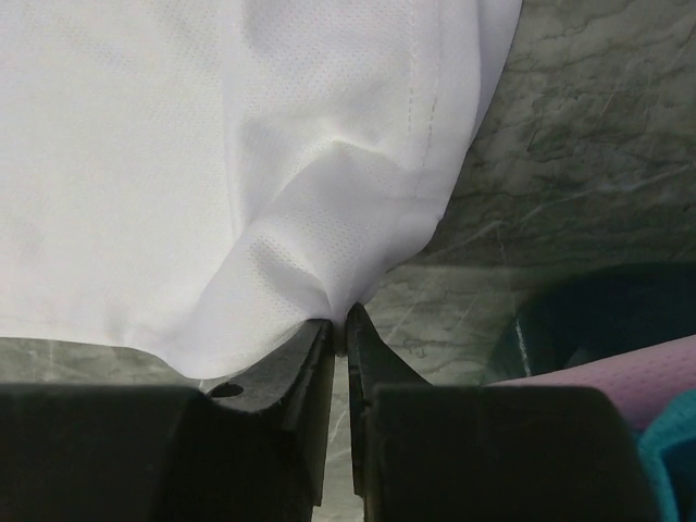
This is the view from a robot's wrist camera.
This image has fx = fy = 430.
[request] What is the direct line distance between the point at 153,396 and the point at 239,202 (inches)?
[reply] 4.9 inches.
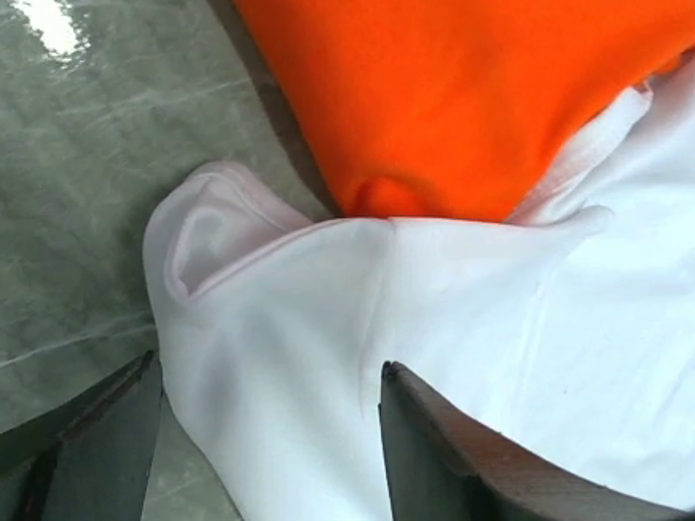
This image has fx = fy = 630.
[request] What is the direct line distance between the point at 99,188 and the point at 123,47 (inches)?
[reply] 1.5 inches.
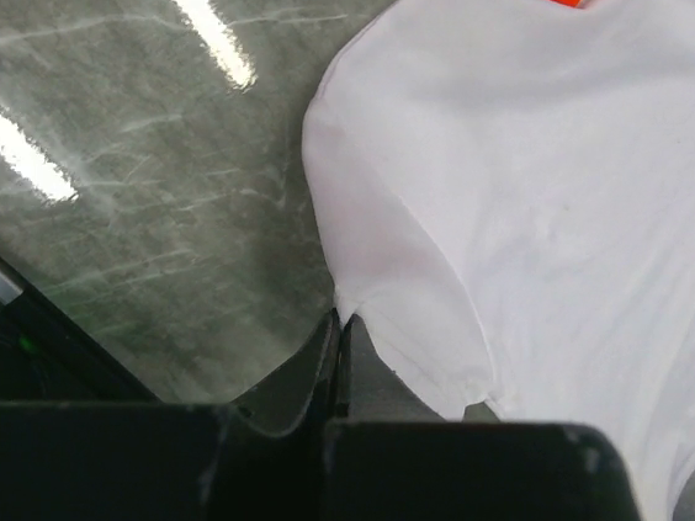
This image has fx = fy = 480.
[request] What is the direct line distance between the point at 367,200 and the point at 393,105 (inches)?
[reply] 2.1 inches.
